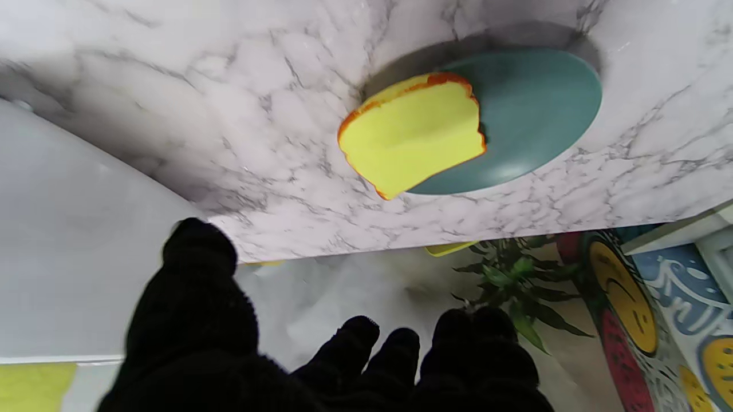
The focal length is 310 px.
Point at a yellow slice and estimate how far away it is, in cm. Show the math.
Location: (410, 135)
Endpoints: (349, 163), (476, 100)
Span in pixels = √((476 − 349)² + (163 − 100)²) = 142 px
Real span ≈ 9.9 cm
Distance = focal length × real span / span in pixels = 310 × 9.9 / 142 = 21.6 cm
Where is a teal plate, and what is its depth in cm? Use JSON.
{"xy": [535, 84], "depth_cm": 21.0}
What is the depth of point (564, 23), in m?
0.187
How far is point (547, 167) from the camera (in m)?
0.348
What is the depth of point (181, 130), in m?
0.250
